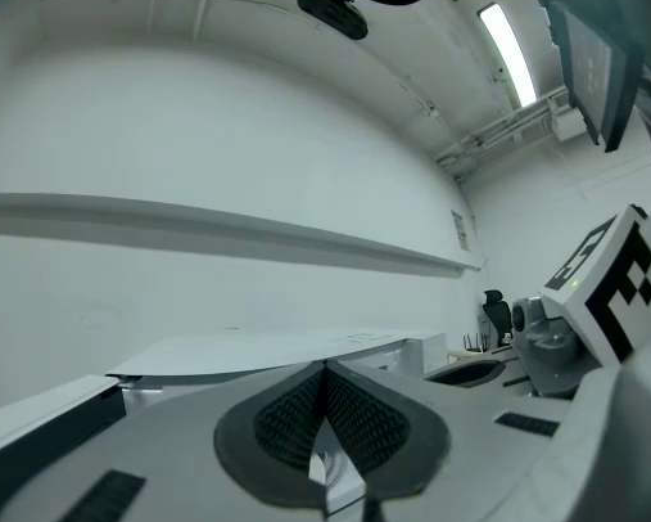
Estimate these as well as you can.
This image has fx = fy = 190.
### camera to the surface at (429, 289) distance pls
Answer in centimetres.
Roughly 175 cm from the viewpoint.

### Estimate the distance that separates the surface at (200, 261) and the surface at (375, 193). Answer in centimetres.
I'd say 122 cm.

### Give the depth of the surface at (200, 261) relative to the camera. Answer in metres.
About 0.80 m from the camera.

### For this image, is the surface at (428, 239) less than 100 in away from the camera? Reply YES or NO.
YES.

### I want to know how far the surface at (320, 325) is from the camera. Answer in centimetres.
104 cm.

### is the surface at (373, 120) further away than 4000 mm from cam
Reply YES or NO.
NO.

